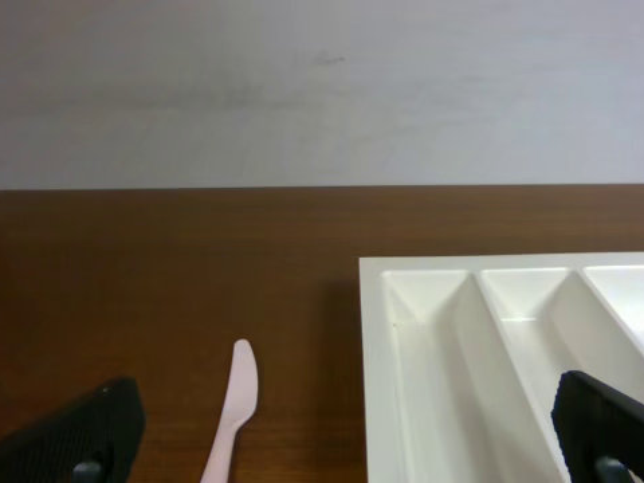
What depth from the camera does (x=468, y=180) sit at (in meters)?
0.60

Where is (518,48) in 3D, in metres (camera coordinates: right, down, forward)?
(0.241, -0.236, 0.517)

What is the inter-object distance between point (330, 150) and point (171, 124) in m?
0.21

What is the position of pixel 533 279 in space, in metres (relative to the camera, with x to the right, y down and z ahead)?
(0.171, 0.031, 0.341)

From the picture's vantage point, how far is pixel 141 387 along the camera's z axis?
1.050 feet

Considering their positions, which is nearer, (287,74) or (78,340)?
(78,340)

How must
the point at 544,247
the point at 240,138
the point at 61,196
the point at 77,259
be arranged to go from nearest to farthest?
the point at 544,247
the point at 77,259
the point at 240,138
the point at 61,196

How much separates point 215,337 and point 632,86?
580 millimetres

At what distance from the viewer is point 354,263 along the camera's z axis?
17.48 inches

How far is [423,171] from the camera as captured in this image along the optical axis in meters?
0.60

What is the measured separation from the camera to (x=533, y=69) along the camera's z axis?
0.53 metres

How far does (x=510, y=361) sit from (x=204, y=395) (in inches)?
8.11

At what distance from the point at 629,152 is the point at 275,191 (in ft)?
1.61

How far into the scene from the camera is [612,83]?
0.53 metres

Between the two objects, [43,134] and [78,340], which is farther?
[43,134]

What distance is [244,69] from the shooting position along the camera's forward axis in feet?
1.81

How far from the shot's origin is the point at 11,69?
22.61 inches

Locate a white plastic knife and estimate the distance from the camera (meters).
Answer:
[232,423], 0.284 meters
